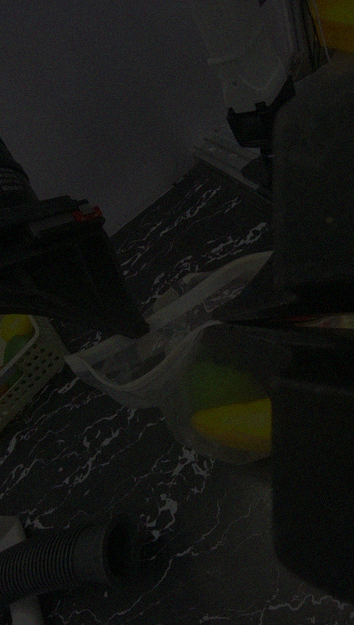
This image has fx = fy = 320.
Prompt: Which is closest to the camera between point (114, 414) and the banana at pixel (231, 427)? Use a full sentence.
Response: From the camera's viewpoint, the closer of point (114, 414) and the banana at pixel (231, 427) is the banana at pixel (231, 427).

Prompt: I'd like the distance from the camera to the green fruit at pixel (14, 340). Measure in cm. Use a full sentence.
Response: In camera coordinates, the green fruit at pixel (14, 340) has a depth of 50.9cm.

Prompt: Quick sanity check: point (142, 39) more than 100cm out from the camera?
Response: nope

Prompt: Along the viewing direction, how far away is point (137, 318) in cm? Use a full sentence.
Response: Looking through the camera, point (137, 318) is about 23.0cm away.

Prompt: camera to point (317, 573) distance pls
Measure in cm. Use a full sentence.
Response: The photo places point (317, 573) at a depth of 3.1cm.

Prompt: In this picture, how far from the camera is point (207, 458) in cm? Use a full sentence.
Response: From the viewpoint of this photo, point (207, 458) is 33.8cm away.

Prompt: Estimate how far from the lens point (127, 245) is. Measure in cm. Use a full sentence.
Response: Along the camera's viewing axis, point (127, 245) is 64.0cm out.

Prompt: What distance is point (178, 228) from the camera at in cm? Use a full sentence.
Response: The range from the camera to point (178, 228) is 58.6cm.

